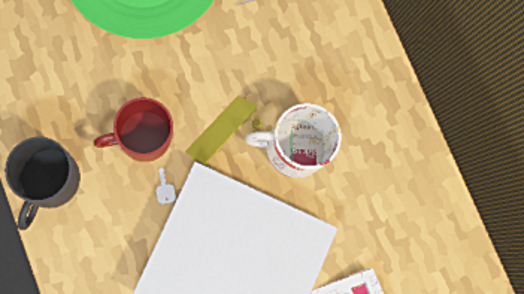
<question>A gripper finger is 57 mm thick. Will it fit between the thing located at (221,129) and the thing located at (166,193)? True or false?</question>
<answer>False.</answer>
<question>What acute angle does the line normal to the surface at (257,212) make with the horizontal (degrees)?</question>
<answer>90</answer>
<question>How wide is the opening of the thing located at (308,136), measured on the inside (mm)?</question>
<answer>78</answer>
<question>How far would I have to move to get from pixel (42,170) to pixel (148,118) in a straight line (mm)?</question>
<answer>161</answer>
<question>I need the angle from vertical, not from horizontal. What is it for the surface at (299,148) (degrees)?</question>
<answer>90</answer>
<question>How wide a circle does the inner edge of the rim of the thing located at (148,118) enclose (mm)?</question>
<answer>71</answer>
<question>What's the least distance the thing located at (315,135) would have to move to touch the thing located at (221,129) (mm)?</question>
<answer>18</answer>
